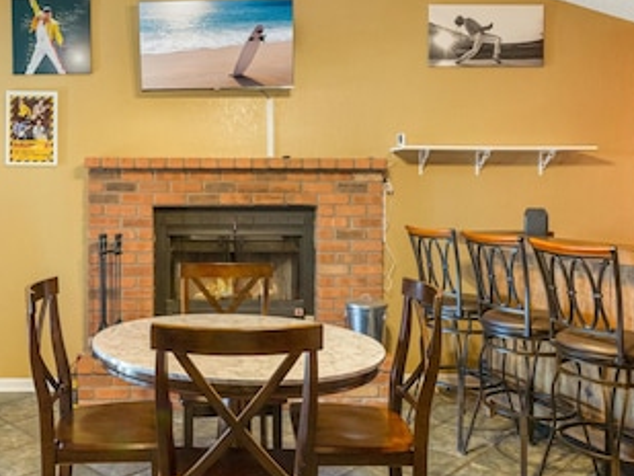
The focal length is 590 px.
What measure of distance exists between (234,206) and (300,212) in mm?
433

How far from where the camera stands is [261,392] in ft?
5.55

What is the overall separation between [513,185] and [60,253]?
3.06 meters

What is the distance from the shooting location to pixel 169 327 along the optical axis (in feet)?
5.14

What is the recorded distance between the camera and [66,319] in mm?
3764

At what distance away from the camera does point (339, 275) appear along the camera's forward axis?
3969mm

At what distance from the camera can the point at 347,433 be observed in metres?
2.24

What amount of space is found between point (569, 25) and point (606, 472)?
8.94 feet

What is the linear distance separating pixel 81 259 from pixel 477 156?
271cm

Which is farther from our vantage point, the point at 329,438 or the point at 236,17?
the point at 236,17

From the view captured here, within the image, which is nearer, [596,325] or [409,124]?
[596,325]

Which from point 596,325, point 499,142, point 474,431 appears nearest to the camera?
point 596,325

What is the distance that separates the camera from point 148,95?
372 centimetres

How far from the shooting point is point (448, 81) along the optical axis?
4.08 meters

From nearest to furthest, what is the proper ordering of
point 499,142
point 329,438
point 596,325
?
point 329,438 < point 596,325 < point 499,142

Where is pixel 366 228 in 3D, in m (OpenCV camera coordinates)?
(0.29, -0.08, 3.98)

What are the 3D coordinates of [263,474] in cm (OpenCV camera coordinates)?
(-19, 77, 205)

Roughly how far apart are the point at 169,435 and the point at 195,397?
36 cm

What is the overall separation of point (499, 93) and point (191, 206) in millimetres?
2191

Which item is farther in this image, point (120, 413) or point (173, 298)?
point (173, 298)

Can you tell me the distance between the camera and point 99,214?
144 inches

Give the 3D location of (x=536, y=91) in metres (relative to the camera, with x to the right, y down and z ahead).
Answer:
(1.44, -1.01, 4.17)

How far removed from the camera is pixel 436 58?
4.04m
